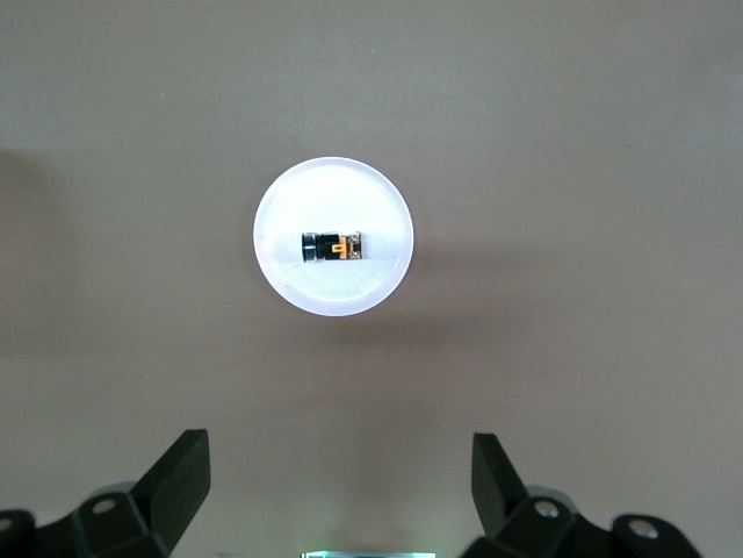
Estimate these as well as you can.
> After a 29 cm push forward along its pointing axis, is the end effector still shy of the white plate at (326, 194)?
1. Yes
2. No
1
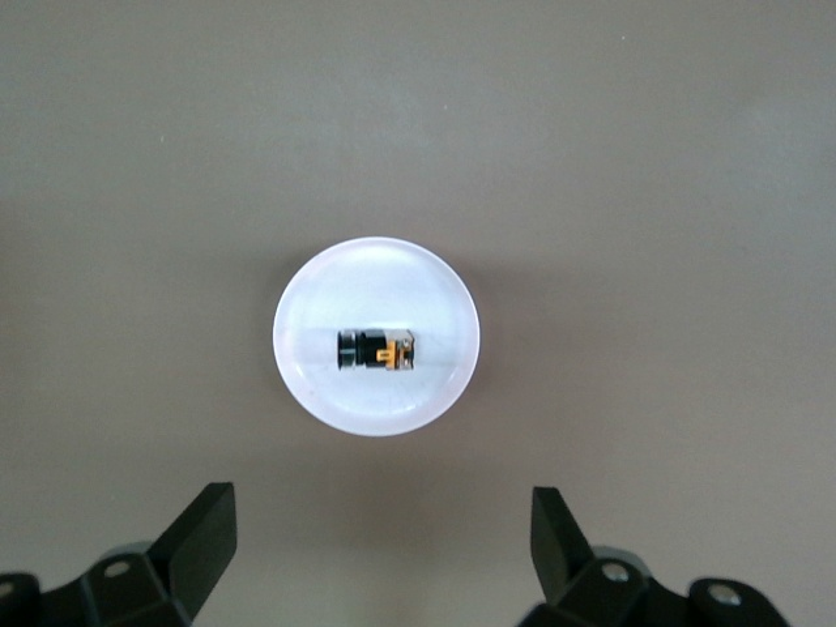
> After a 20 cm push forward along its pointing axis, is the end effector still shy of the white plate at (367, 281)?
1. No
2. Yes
2
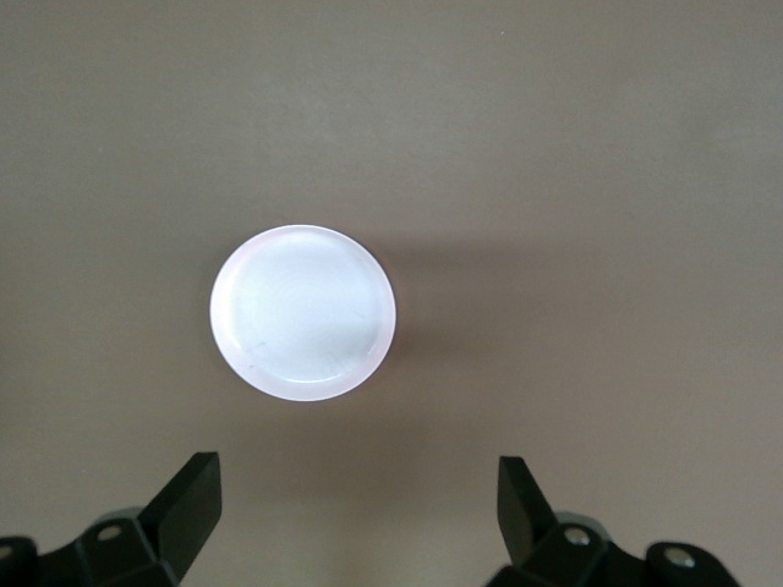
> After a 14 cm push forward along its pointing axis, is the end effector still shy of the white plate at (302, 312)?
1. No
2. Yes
2
